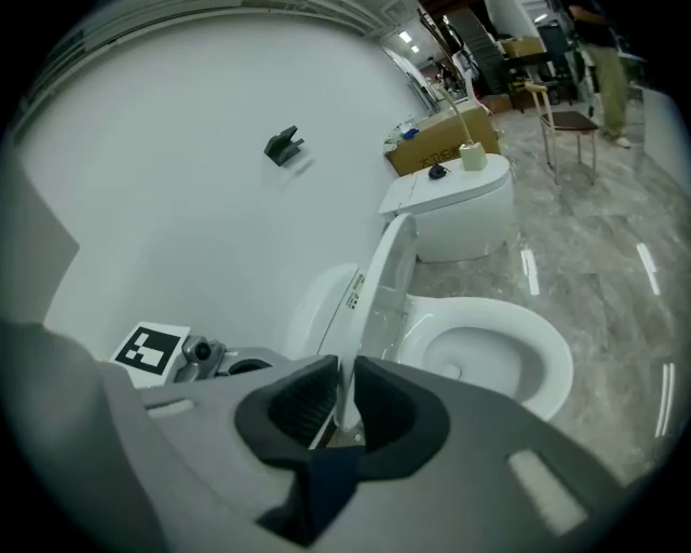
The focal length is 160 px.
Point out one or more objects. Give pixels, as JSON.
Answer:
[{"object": "oval bowl", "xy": [543, 362]}, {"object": "marker cube", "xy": [152, 349]}, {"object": "toilet lid", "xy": [381, 282]}]

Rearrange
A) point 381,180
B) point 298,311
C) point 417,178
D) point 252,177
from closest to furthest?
point 298,311, point 252,177, point 417,178, point 381,180

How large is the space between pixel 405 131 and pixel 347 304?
1.488 metres

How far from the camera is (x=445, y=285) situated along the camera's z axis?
90.6 centimetres

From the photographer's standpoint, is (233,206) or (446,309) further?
(233,206)

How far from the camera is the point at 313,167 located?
29.54 inches

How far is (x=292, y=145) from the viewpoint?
1.936 ft

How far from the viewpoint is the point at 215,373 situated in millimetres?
128

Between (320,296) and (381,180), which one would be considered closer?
(320,296)

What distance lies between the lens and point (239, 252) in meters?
0.554

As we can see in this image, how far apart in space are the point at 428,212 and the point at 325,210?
1.690ft

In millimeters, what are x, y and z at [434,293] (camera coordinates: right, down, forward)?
(548, 107, 931)

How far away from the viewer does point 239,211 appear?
1.794ft

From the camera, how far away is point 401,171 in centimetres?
123.0

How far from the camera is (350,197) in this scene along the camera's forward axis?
91.0 centimetres

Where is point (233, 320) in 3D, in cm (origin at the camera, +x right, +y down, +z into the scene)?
(-42.3, 16.8, 53.7)

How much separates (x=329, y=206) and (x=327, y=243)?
201mm

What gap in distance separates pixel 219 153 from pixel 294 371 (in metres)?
0.832
